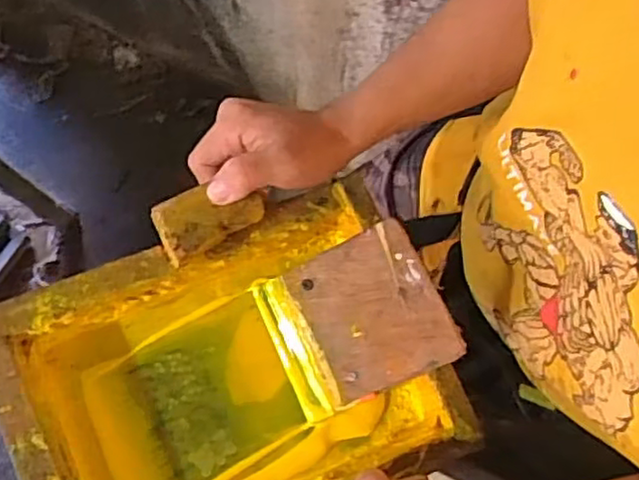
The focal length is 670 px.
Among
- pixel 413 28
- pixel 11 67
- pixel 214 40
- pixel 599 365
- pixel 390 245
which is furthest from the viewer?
pixel 11 67

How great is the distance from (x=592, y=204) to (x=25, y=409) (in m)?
0.333

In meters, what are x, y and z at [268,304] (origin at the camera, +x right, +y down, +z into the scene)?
(-0.036, 0.045, 0.467)

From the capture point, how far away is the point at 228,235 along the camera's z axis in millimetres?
433

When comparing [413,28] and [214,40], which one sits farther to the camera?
[214,40]

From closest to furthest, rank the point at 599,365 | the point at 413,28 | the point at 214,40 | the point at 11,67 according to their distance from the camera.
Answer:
the point at 599,365 < the point at 413,28 < the point at 214,40 < the point at 11,67

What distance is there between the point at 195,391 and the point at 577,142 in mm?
284

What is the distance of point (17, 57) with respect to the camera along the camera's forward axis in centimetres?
158.9

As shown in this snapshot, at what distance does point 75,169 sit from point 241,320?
1.259 m

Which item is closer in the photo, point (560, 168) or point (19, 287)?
point (560, 168)

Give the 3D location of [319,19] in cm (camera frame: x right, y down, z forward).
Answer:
(-0.1, -32.7, 99.0)

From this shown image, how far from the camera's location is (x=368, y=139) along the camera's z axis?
0.472 meters

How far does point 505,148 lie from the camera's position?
1.331 ft

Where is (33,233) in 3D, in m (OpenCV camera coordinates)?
(-0.629, -0.015, 1.471)

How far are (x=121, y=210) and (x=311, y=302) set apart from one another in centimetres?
128.5

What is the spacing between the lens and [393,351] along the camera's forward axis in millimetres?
435

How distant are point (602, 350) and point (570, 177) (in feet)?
0.303

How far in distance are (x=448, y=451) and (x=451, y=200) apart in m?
0.321

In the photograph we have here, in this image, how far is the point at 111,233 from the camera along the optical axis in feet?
5.342

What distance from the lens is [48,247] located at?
148.9cm

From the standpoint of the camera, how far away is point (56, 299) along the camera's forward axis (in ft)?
1.327

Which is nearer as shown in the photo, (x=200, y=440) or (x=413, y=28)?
(x=200, y=440)

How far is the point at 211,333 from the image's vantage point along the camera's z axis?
1.508ft
